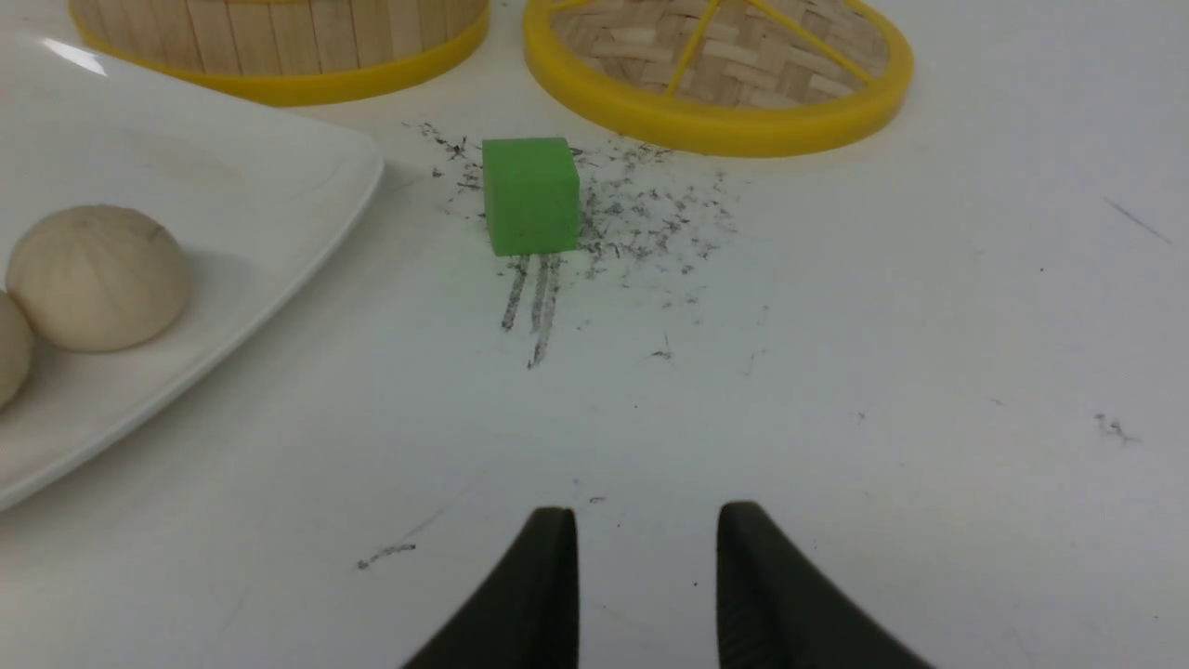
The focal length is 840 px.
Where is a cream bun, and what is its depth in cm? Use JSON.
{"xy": [98, 276], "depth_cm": 26.1}
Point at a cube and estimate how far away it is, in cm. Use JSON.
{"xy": [530, 194], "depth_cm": 33.0}
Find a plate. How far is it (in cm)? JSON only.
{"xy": [232, 185], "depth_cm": 35.5}
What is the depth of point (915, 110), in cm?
46.3
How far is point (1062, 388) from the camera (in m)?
0.31
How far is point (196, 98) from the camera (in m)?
0.38
